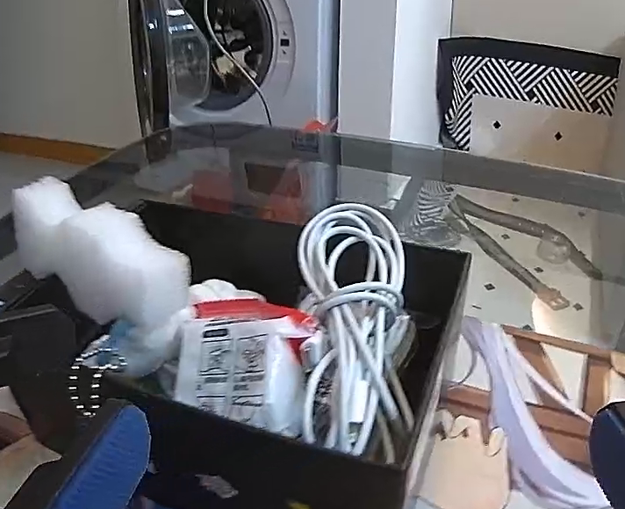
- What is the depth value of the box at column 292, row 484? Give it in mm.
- 155 millimeters.
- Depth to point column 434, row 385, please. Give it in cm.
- 16.5 centimeters.
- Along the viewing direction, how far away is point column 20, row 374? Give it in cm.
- 12.6 centimeters.
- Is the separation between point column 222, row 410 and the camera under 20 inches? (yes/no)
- Yes.
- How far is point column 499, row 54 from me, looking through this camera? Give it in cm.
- 143.3 centimeters.
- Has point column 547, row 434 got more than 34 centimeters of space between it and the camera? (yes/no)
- No.
